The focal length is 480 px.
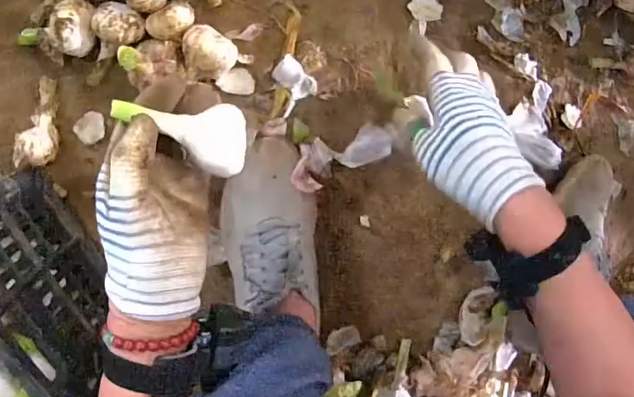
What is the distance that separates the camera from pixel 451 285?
0.554 metres

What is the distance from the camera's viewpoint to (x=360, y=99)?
479mm

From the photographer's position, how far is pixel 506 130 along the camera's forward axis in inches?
12.96

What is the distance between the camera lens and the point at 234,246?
0.472m

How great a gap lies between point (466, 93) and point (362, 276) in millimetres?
262

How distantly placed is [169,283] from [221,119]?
0.107 m

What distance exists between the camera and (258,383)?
30.8cm

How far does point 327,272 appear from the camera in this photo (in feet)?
1.746

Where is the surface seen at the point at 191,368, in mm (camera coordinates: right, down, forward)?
(-84, 118, 306)

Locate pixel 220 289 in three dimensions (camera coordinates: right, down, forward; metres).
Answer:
(-0.106, 0.100, 0.514)

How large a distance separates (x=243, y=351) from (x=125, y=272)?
11.5 cm

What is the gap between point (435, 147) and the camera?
0.335 metres

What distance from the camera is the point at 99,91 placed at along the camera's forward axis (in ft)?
1.508

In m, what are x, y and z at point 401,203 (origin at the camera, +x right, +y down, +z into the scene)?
(0.093, 0.005, 0.519)

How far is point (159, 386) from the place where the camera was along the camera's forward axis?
28.6cm
